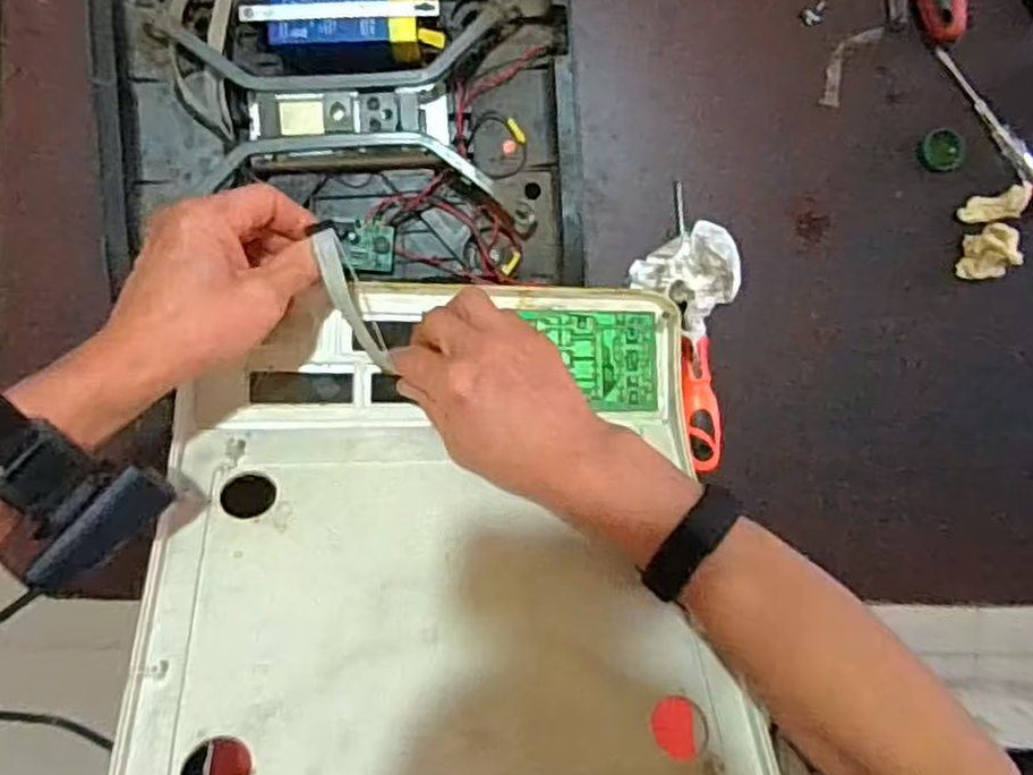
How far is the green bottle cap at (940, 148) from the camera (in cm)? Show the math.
Endpoints: (916, 151), (965, 151)
Real size: about 3.9 cm
Size in pixels = 965 - 916 = 49 px
Focal length: about 790 px
Depth = focal length * real size / size in pixels = 790 * 3.9 / 49 = 62.9 cm
